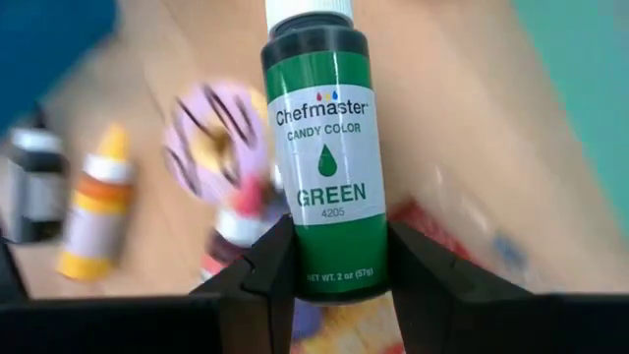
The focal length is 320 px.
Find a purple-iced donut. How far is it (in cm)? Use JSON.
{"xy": [217, 142], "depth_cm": 20.5}
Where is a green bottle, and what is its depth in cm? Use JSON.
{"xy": [315, 52], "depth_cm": 8.6}
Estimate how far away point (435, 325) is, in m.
0.07
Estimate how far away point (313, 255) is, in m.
0.09
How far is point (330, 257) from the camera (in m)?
0.09
